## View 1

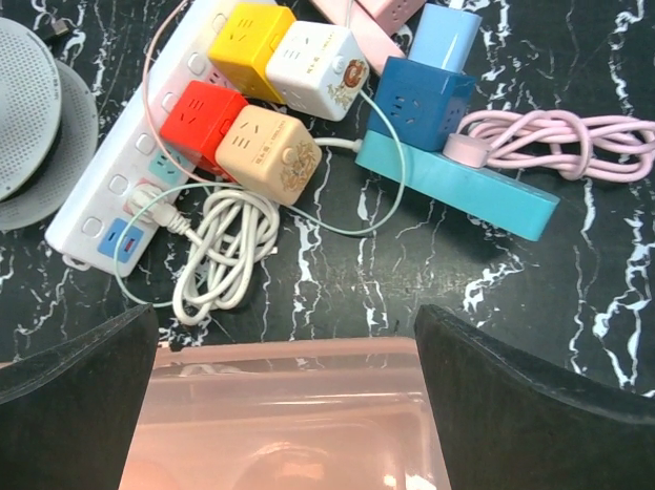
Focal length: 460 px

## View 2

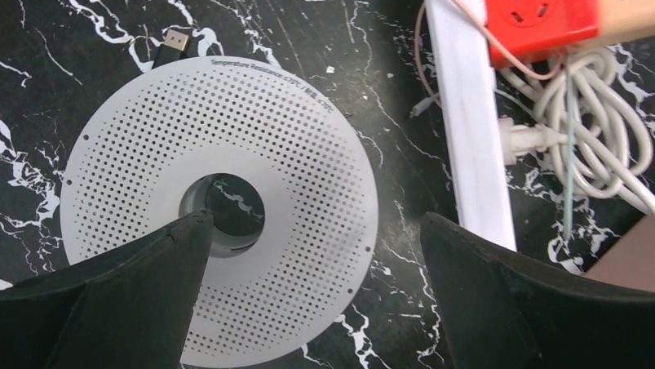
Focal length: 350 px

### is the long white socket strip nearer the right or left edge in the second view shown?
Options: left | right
right

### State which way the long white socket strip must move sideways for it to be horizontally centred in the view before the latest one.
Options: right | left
right

